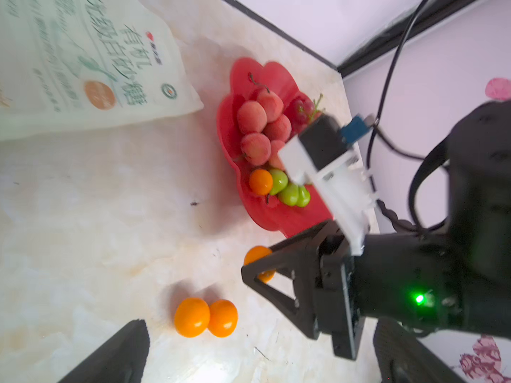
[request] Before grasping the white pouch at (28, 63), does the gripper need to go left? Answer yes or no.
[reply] Yes
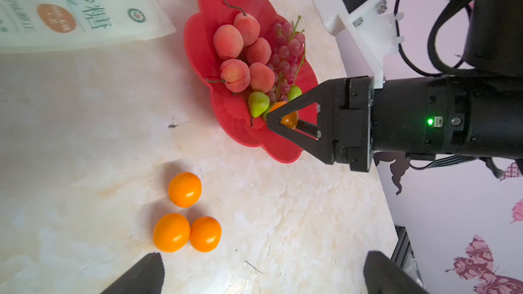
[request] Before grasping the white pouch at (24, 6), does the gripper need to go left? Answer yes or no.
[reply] Yes
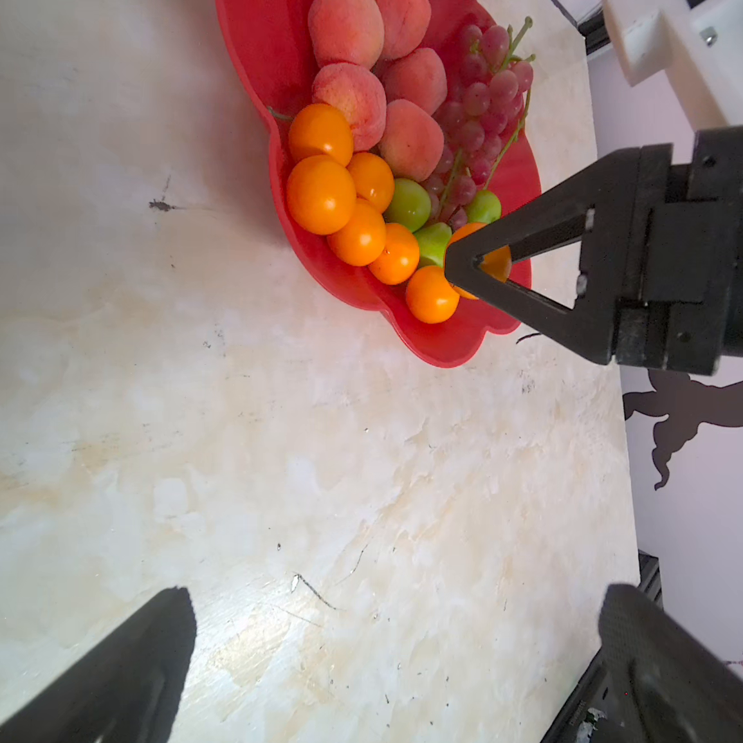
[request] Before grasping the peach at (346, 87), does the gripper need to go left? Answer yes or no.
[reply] Yes
